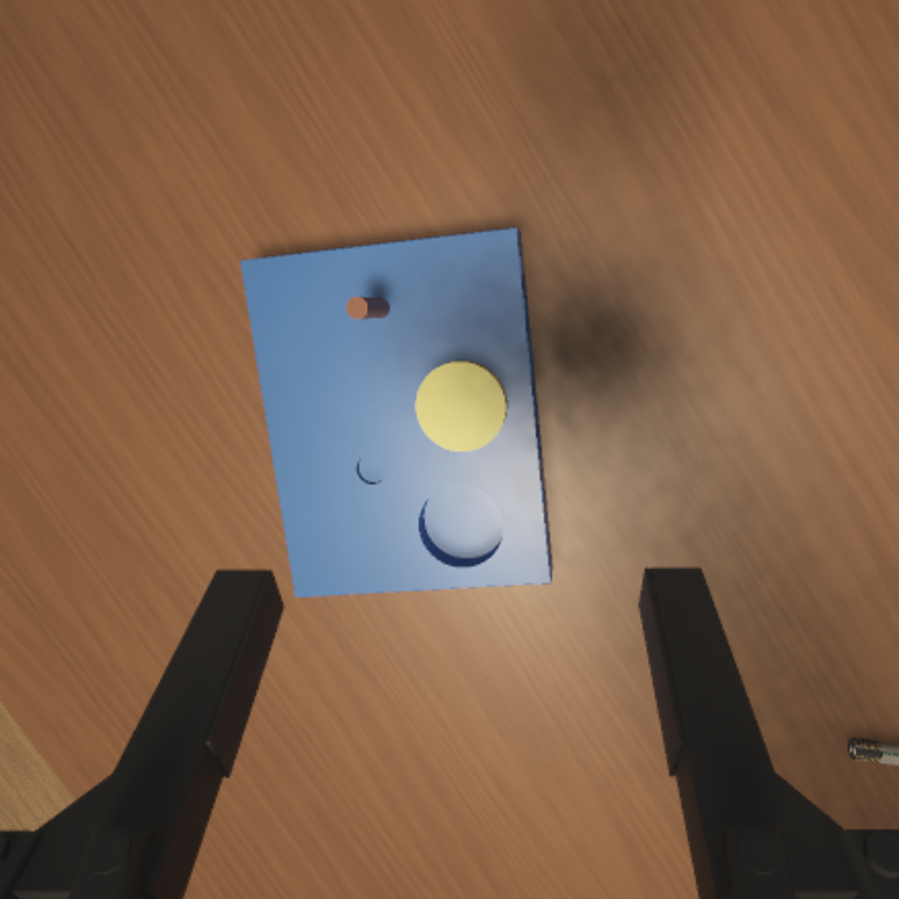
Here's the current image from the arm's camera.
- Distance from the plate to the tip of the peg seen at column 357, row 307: 35 millimetres
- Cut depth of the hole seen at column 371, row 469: 4 millimetres
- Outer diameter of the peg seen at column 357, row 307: 10 millimetres
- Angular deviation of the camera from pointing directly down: 16°
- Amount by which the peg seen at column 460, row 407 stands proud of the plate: 9 millimetres
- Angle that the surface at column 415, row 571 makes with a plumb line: 90°
